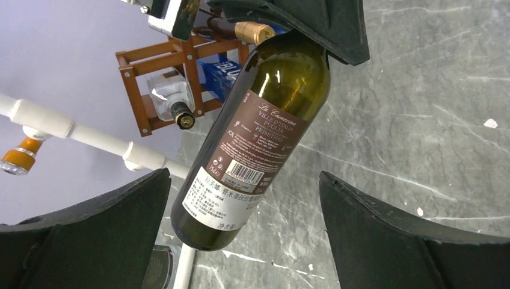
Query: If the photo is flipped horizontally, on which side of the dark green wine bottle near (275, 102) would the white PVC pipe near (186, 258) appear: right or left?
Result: right
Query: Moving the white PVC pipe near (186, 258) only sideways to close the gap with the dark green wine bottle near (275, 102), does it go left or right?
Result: right
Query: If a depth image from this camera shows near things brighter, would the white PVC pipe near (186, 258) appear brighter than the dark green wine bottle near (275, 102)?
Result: no
